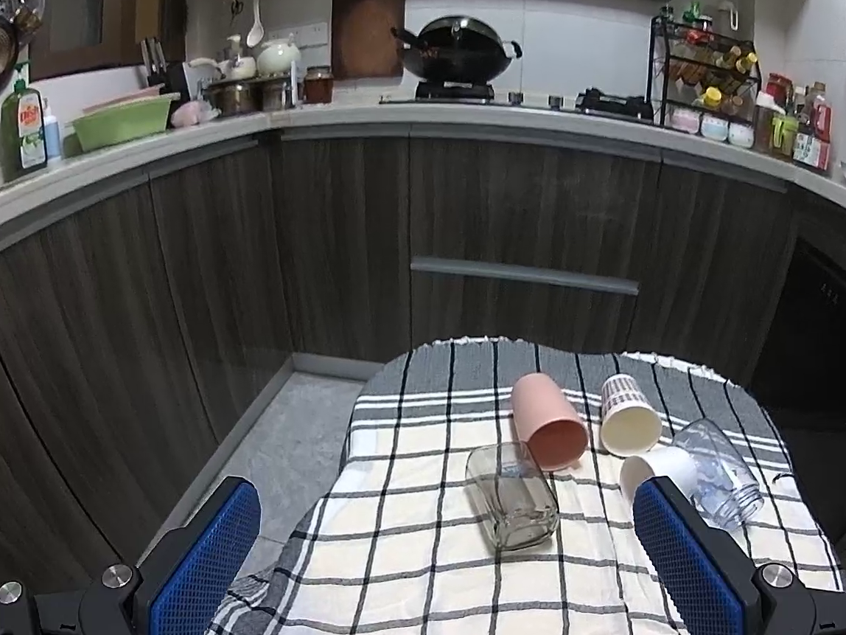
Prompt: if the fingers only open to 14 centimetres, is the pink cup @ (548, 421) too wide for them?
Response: no

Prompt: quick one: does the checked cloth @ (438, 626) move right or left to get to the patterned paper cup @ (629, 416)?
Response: right

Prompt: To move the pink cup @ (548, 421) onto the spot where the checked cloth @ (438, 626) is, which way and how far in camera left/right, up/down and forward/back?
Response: left by 11.3 centimetres; down by 15.6 centimetres; back by 13.1 centimetres

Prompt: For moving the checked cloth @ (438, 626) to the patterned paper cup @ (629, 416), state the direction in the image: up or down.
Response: up

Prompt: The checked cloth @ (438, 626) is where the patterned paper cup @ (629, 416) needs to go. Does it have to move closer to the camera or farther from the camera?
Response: closer

